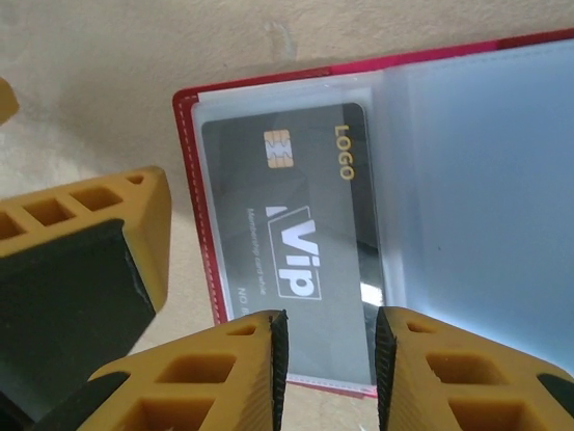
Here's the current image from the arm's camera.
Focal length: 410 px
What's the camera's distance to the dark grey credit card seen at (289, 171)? 11.9 cm
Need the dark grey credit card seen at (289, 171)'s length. 8.6 cm
